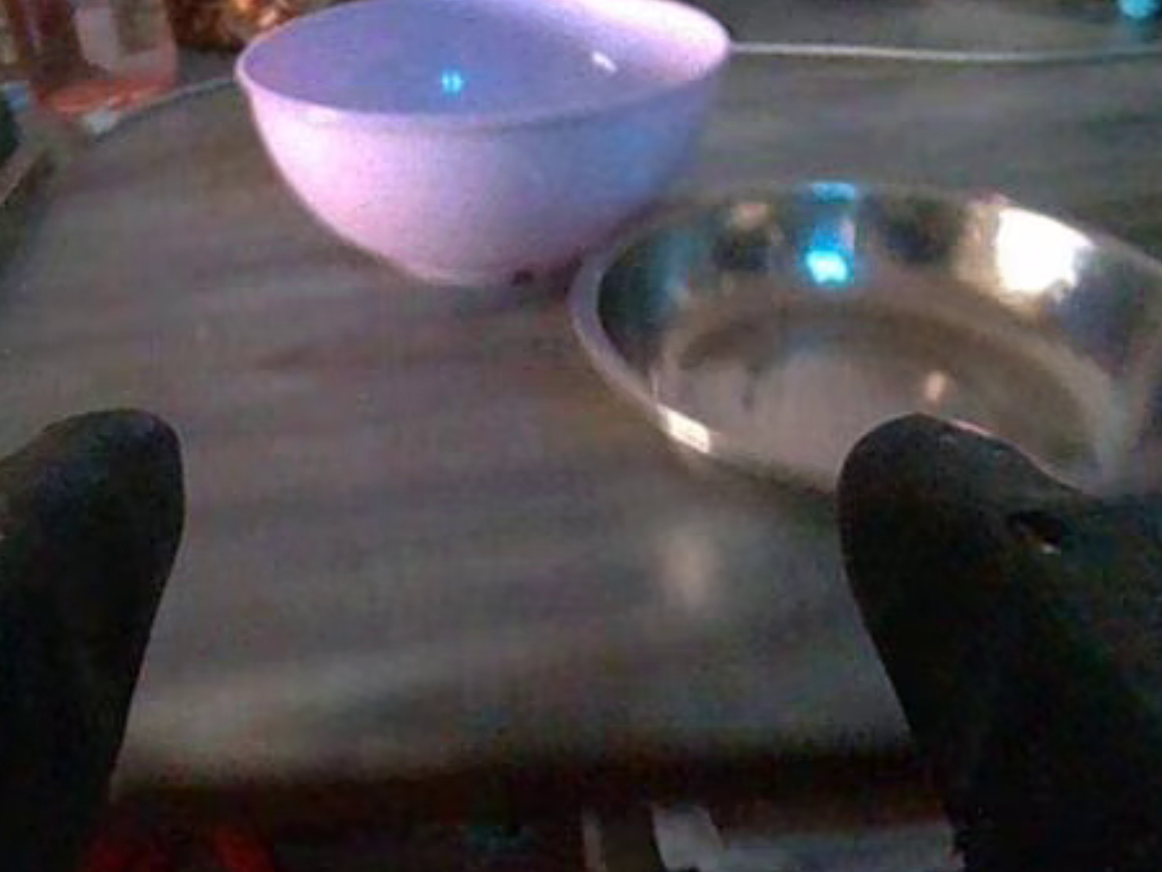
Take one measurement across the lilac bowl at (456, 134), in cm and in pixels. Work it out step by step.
Real span ≈ 12.1 cm
Opposite edges: (260, 134), (697, 134)
Span in pixels = 697 − 260 = 437 px
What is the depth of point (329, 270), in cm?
34.4
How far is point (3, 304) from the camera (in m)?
0.339
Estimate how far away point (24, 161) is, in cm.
42.7
